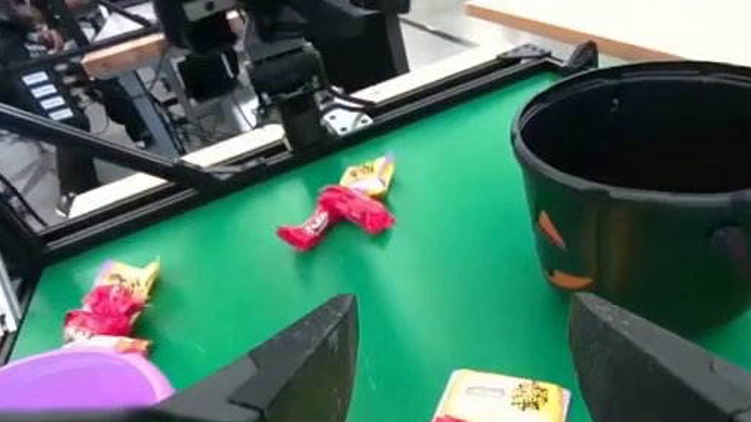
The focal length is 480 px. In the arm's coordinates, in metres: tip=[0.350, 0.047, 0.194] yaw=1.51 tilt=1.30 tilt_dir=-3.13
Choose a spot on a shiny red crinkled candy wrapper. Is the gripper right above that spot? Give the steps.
Shiny red crinkled candy wrapper: at (113, 305)
Going straight down, the gripper lands: below the image
Gap right in the image ≈ -0.338 m
Gap up in the image ≈ 0.231 m
Image right, in the arm's axes = (cos(yaw), sin(yaw)) = (cos(1.51), sin(1.51)) = (0.061, 0.998)
Image up, in the arm's axes = (-sin(yaw), cos(yaw)) = (-0.998, 0.061)
Move = gap right · image right + gap up · image up = -0.338 · (0.061, 0.998) + 0.231 · (-0.998, 0.061) = (-0.251, -0.323) m
Goal = tip + move = (0.350, 0.047) + (-0.251, -0.323) = (0.099, -0.276) m
Distance to move = √((-0.251)² + (-0.323)²) = 0.409 m
Lined up (within 0.02 m)? 0.409 ≥ 0.02, so no
